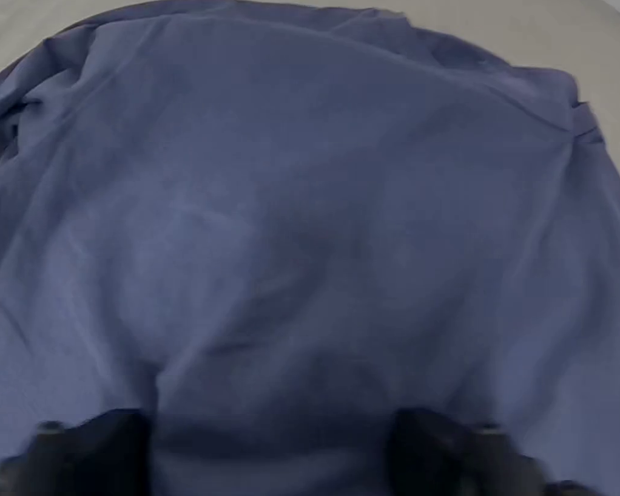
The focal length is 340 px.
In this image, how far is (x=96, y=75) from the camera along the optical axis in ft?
0.601

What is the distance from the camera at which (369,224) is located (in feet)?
0.534

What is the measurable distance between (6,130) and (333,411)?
0.292 m

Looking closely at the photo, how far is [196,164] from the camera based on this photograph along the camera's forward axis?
16.6 cm

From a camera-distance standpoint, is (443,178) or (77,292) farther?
(443,178)

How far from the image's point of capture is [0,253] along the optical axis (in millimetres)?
147

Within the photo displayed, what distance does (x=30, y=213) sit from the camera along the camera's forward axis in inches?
6.13

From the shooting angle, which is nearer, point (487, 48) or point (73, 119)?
point (73, 119)

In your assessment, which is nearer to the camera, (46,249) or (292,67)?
(46,249)

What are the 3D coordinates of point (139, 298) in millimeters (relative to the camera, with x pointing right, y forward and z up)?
(-78, 143, -23)

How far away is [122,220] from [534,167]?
238 mm

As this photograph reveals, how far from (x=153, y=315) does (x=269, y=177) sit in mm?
84

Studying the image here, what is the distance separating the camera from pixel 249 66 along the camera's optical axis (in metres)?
0.188

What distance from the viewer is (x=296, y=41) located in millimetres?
196

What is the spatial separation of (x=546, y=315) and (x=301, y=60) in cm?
20.0

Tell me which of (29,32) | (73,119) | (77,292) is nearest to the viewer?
(77,292)

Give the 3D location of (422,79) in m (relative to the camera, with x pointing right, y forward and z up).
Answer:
(0.071, 0.191, 0.104)

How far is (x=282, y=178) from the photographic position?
0.534 feet

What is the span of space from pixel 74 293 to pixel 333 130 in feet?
0.515

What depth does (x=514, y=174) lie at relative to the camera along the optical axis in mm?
180

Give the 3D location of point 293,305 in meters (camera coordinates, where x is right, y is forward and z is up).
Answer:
(-0.007, 0.145, -0.024)

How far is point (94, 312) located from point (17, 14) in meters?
0.429

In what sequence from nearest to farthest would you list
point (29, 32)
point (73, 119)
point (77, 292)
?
point (77, 292) → point (73, 119) → point (29, 32)
